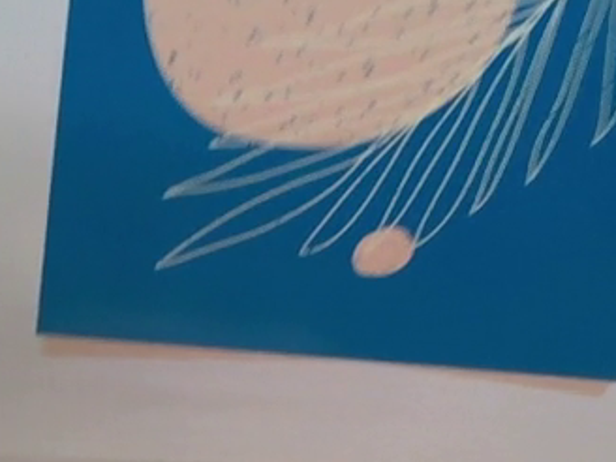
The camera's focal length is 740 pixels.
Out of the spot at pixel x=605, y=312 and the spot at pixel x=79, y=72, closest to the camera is the spot at pixel x=79, y=72.
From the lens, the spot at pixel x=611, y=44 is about 0.387 m away.
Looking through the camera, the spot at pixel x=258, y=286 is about 0.432 m away.
